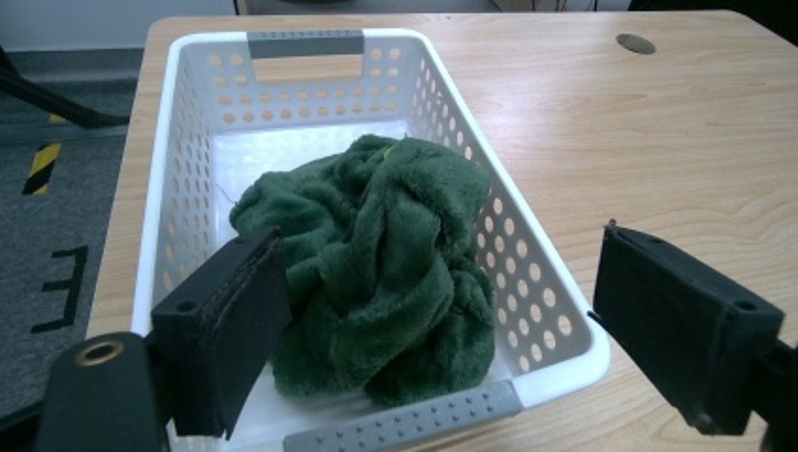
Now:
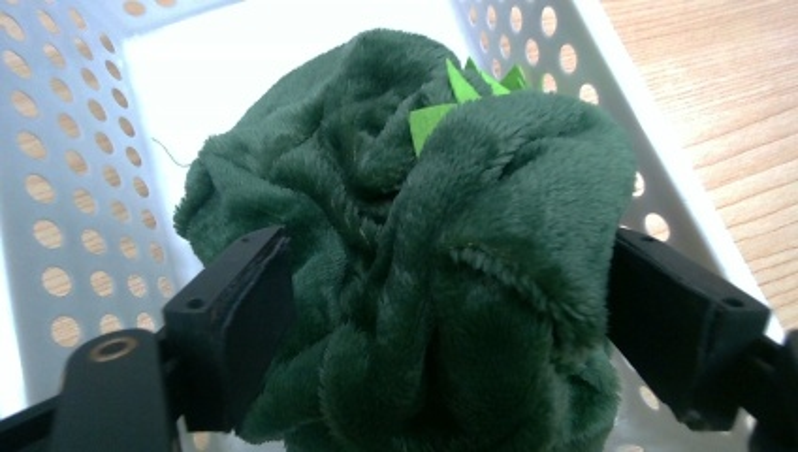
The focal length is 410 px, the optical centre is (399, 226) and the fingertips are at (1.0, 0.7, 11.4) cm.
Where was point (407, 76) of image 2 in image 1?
[384, 145]
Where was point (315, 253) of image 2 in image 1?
[316, 228]
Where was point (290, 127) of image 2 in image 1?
[314, 173]
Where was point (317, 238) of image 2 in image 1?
[319, 222]
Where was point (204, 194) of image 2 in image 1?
[254, 199]
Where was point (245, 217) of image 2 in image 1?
[281, 206]
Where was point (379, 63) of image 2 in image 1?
[371, 144]
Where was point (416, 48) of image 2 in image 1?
[391, 140]
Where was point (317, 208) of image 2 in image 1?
[323, 208]
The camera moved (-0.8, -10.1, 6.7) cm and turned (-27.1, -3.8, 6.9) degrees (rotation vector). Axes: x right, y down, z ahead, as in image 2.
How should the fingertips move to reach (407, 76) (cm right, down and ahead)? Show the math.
Match in image 1: (384, 145)
Lens distortion: small
Corrected for the turn = (384, 145) rotated by (27.1, 3.8, -6.9) degrees = (386, -95)
Parallax in y = -95 - 76 = -171 px
Pixels from centre = -95 - 226 = -321 px
Depth = (focal length * move down - pixels from centre * move ahead) / parallax = (410 * (-10.1) - (-321) * 6.7) / (-171) = (-4141 - (-2150.7)) / (-171) = -1990.3 / (-171) = 11.6 cm
Right of the camera = (x - centre x) * depth / focal length = (407 - 399) * 11.6 / 410 = 0.2 cm
Down from the camera = (y - centre y) * depth / focal length = (76 - 226) * 11.6 / 410 = -4.2 cm
From the fingertips = (right, down, depth) - fingertips = (0.2, -4.2, 11.6) - (1.0, 0.7, 11.4) = (-0.8, -4.9, 0.2) cm
Between the fingers? no
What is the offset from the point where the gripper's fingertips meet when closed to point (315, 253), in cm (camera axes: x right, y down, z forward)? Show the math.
Match in image 1: (316, 228)
Lens distortion: small
Corrected for the turn = (316, 228) rotated by (27.1, 3.8, -6.9) degrees = (325, 31)
Parallax in y = 31 - 253 = -222 px
Pixels from centre = 31 - 226 = -195 px
Depth = (focal length * move down - pixels from centre * move ahead) / parallax = (410 * (-10.1) - (-195) * 6.7) / (-222) = (-4141 - (-1306.5)) / (-222) = -2834.5 / (-222) = 12.8 cm
Right of the camera = (x - centre x) * depth / focal length = (315 - 399) * 12.8 / 410 = -2.6 cm
Down from the camera = (y - centre y) * depth / focal length = (253 - 226) * 12.8 / 410 = 0.8 cm
From the fingertips = (right, down, depth) - fingertips = (-2.6, 0.8, 12.8) - (1.0, 0.7, 11.4) = (-3.6, 0.1, 1.4) cm
Between the fingers? maybe
